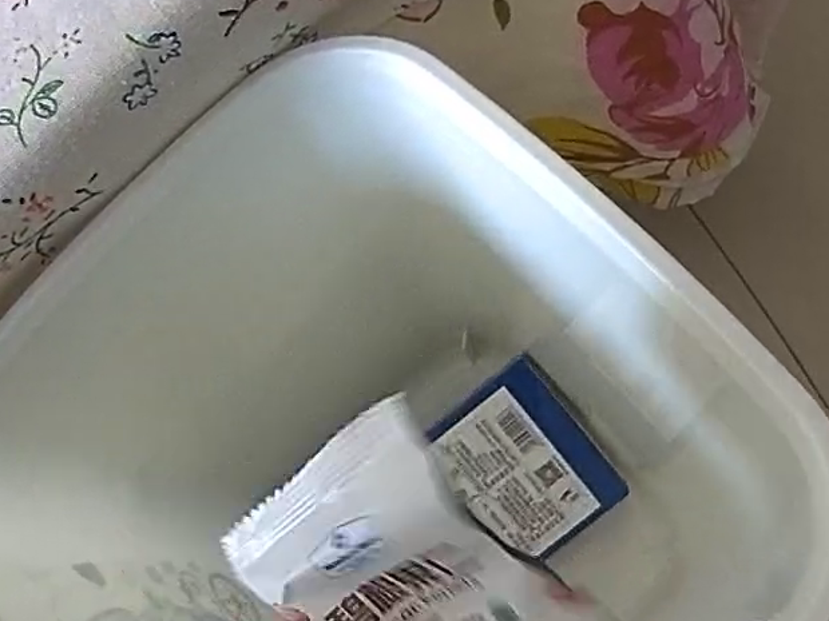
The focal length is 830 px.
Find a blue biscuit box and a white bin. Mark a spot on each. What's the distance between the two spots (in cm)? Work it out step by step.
Blue biscuit box: pixel (539, 468), depth ≈ 42.2 cm
White bin: pixel (777, 442), depth ≈ 19.1 cm
Difference in the image plane ≈ 3.9 cm
Depth difference = 42.2 − 19.1 = 23.1 cm
Distance = √(difference in the image plane² + depth difference²) = √(3.9² + 23.1²) = 23.4 cm
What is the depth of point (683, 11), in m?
0.270
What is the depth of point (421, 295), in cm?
38.5
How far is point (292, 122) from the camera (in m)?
0.241
